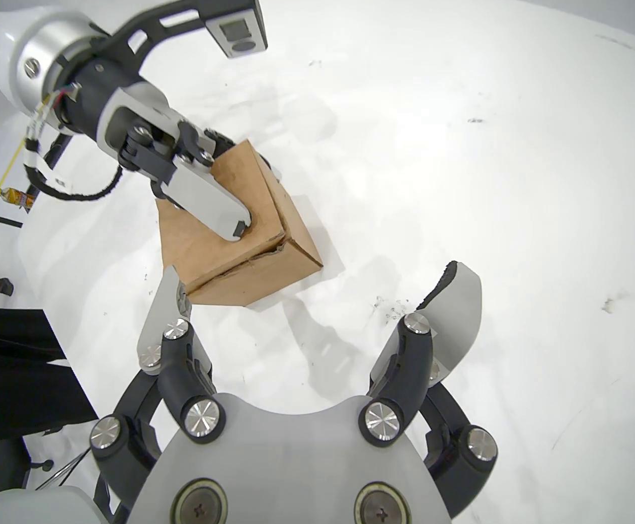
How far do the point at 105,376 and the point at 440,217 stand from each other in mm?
374

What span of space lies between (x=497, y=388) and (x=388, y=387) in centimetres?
14.5

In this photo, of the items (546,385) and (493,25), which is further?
(493,25)

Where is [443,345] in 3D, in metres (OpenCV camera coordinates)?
(0.039, 0.026, 0.078)

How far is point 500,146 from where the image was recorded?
18.3 cm

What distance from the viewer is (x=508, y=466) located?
147 mm

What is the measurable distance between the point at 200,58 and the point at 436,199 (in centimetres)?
36.6

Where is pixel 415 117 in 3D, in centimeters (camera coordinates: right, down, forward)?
(8.4, -12.7, 20.6)

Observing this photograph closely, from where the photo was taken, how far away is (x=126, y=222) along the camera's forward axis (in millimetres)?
286

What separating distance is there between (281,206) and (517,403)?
196 millimetres

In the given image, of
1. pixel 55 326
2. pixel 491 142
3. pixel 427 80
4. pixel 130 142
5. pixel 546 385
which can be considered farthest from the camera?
pixel 55 326

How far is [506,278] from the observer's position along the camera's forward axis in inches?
6.60

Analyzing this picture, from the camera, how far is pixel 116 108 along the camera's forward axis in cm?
11.9

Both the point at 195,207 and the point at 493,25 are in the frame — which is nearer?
the point at 195,207

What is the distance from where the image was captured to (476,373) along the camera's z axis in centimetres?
16.3

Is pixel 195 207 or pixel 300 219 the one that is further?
pixel 300 219

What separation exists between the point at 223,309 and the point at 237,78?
10.85 inches

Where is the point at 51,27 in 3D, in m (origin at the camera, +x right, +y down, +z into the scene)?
(-0.156, -0.138, 0.107)

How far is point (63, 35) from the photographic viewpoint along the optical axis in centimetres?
11.0

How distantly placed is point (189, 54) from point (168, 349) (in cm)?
42.9

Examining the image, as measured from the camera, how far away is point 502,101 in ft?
0.616

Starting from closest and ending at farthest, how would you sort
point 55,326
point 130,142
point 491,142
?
1. point 130,142
2. point 491,142
3. point 55,326

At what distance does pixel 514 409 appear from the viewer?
15.3 cm
